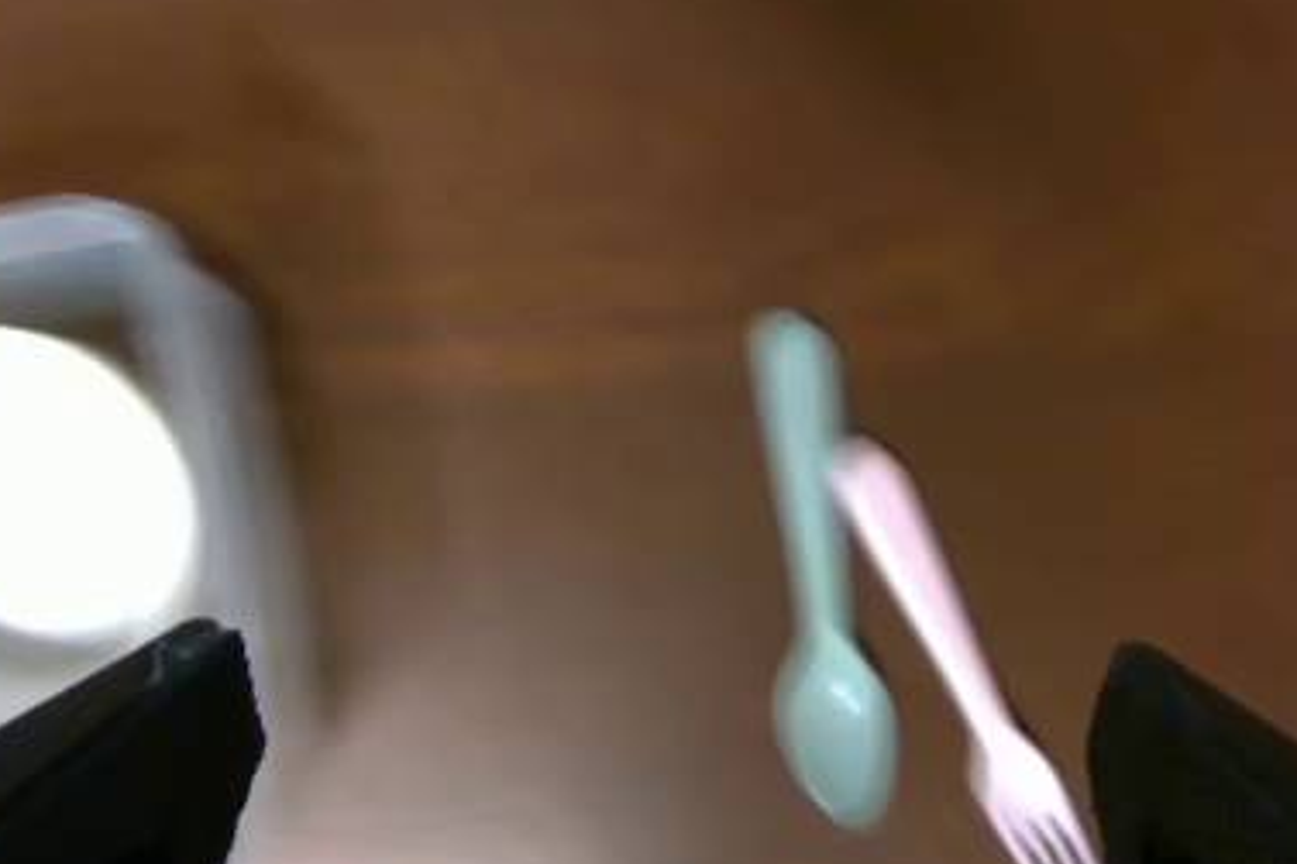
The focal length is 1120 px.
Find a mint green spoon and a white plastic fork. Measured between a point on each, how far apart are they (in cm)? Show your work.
Mint green spoon: at (830, 710), depth ~ 36.0 cm
White plastic fork: at (1023, 796), depth ~ 36.5 cm
Difference across the image ~ 7.1 cm
Depth difference = 36.5 - 36.0 = 0.5 cm
Straight-line distance = sqrt(difference across the image**2 + depth difference**2) = sqrt(7.1**2 + 0.5**2) = 7.1 cm
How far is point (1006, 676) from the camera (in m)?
0.37
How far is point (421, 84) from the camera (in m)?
0.39
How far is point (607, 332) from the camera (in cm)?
37.9
